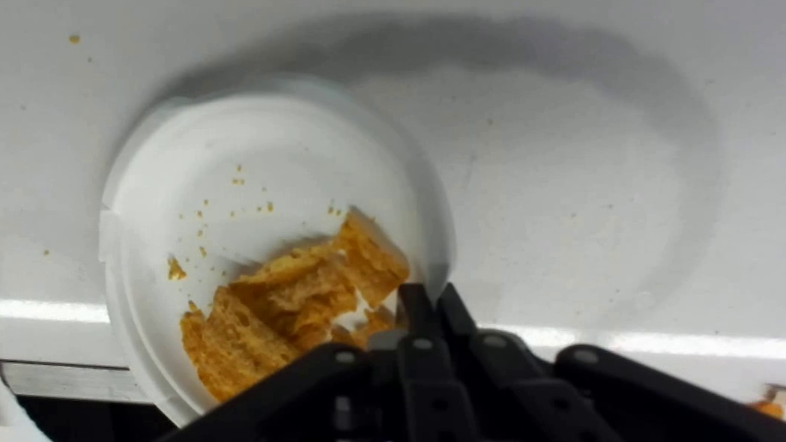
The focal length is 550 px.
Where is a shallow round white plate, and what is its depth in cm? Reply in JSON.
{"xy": [249, 164], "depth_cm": 18.3}
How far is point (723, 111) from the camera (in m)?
0.181
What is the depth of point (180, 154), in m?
0.183
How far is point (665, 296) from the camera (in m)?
0.207
